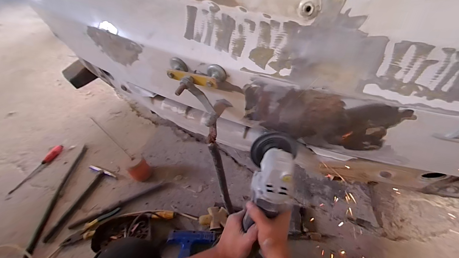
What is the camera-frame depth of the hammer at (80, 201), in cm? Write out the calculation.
Edges: (41, 240), (114, 174)
Physical size across the view ≈ 41.6 cm
Size in the image = √((114 − 41)² + (240 − 174)²) = 98 px
Focal length ≈ 200 px
Depth = focal length × physical size ÷ size in the image = 200 × 41.6 ÷ 98 = 84.9 cm
